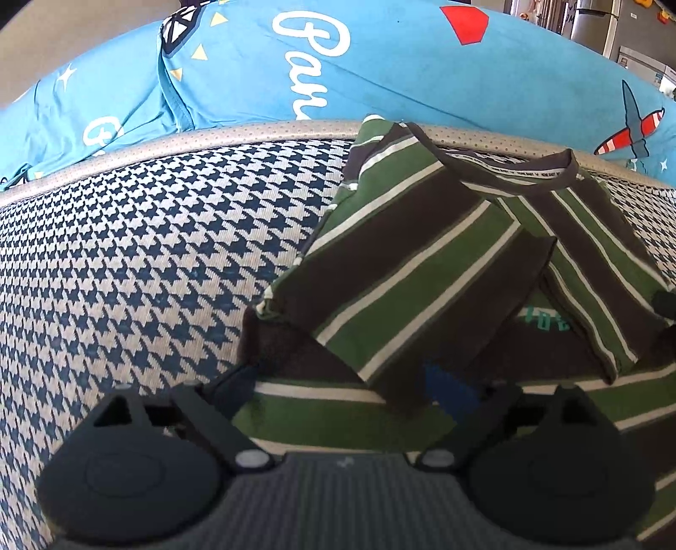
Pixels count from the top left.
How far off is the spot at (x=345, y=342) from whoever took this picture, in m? 0.165 metres
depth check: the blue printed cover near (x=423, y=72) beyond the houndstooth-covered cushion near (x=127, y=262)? yes
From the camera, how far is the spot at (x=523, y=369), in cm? 16.0 centimetres
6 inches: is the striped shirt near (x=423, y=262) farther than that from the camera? yes
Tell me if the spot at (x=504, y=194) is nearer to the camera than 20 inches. yes
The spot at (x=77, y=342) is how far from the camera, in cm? 17.1 centimetres
